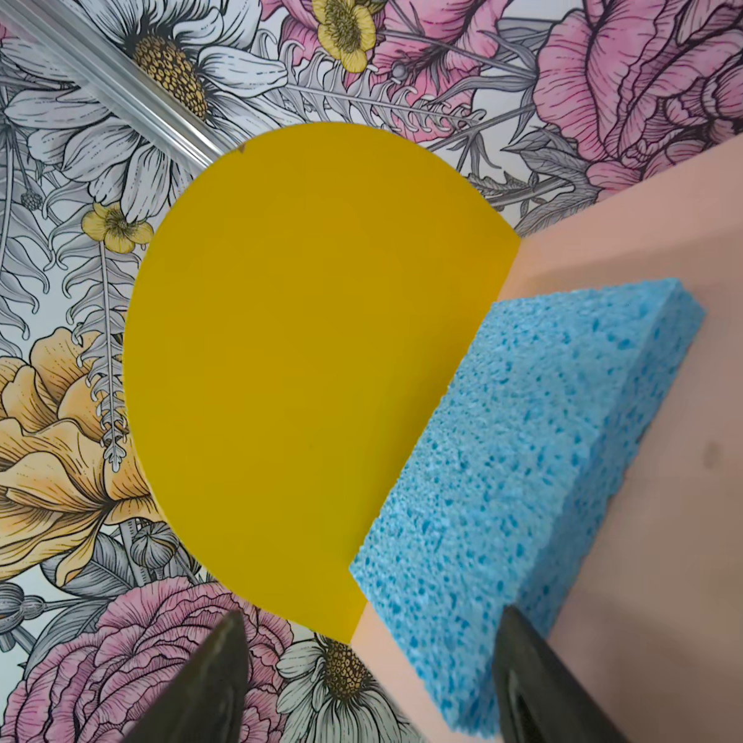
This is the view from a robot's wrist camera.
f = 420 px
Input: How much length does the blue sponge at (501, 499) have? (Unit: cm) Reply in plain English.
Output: close to 11.7 cm
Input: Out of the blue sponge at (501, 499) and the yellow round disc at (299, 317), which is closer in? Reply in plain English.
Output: That would be the blue sponge.
